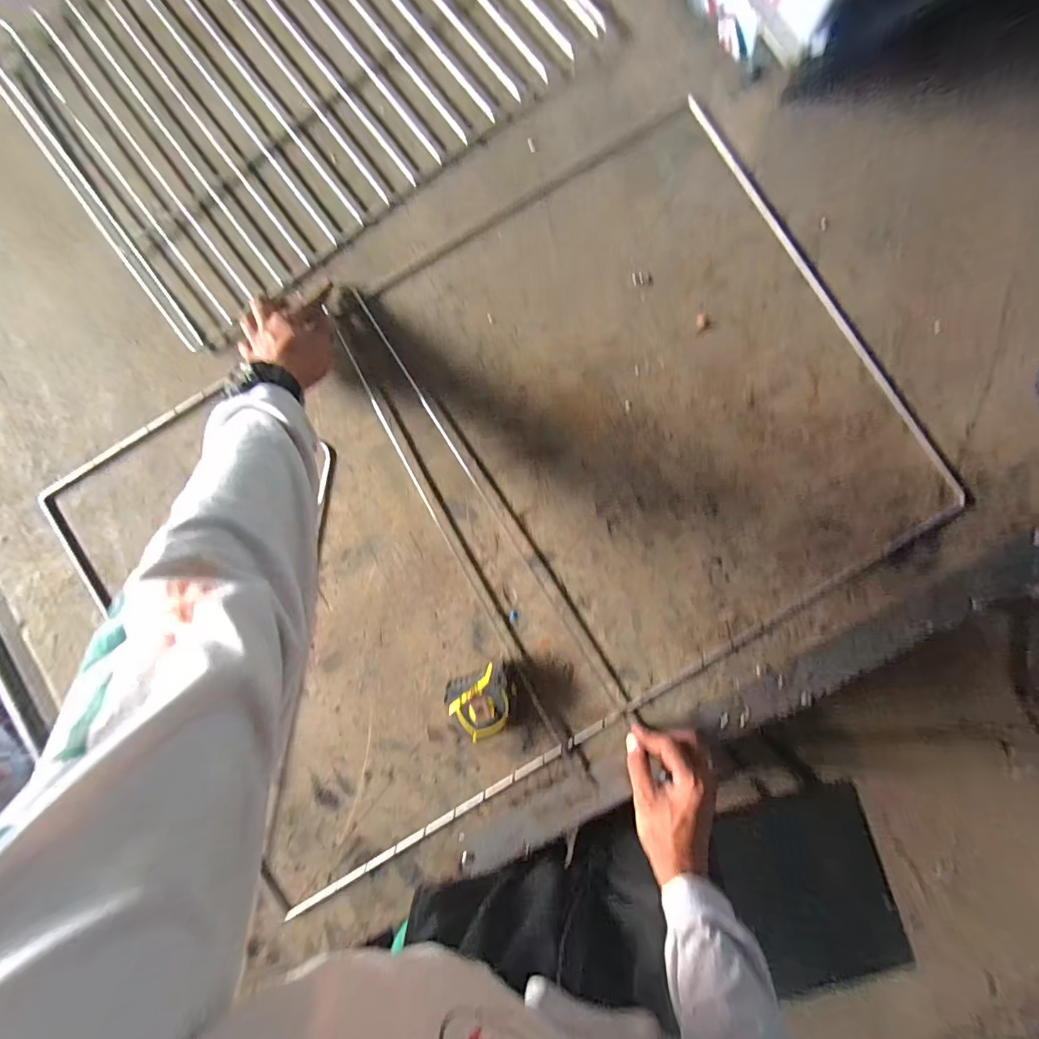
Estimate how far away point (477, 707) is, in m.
0.498
